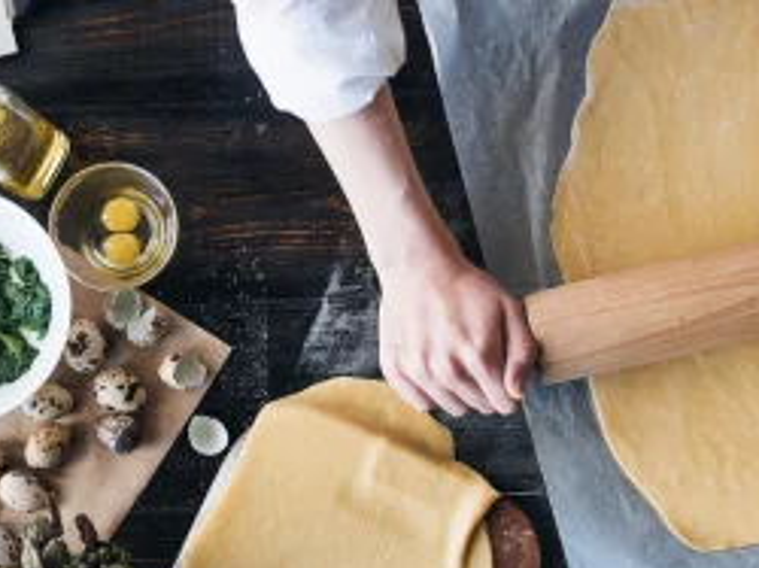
The real-world width of the small bowl of egg yolk @ column 113, row 226 is close to 76 mm.
Taking depth into account, the small bowl of egg yolk @ column 113, row 226 and the wooden rolling pin @ column 757, row 290 are 398 mm apart.
